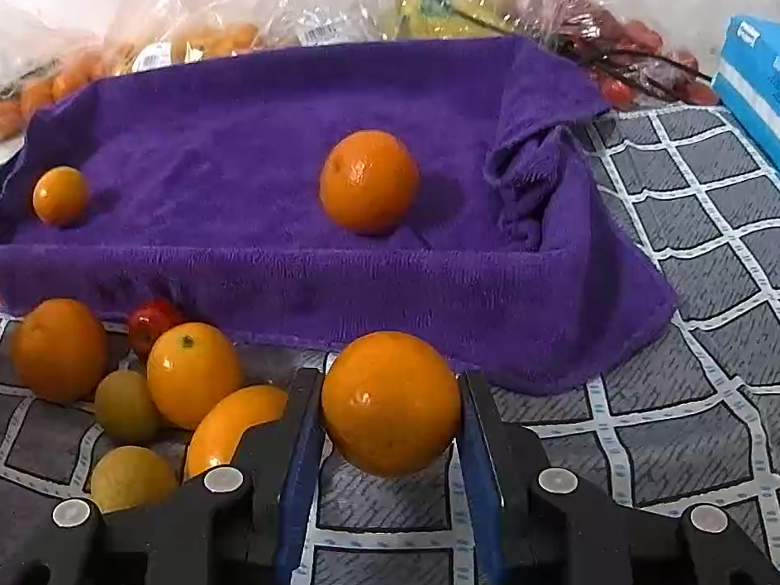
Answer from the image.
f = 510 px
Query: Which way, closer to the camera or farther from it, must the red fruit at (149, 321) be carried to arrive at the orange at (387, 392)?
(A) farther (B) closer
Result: B
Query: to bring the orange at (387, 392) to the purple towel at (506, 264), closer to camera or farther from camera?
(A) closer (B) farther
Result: B
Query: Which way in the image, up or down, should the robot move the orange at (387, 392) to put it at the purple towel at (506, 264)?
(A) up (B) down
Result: A
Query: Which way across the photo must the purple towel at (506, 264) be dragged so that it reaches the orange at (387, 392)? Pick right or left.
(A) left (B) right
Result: A
